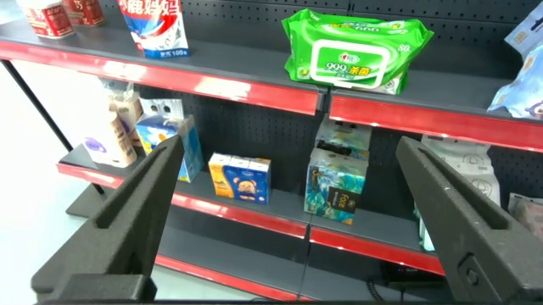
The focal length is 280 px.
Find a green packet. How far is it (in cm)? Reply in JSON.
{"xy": [355, 52], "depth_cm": 42.1}
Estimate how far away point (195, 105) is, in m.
0.935
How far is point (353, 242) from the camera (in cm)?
70.9
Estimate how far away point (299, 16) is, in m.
0.447
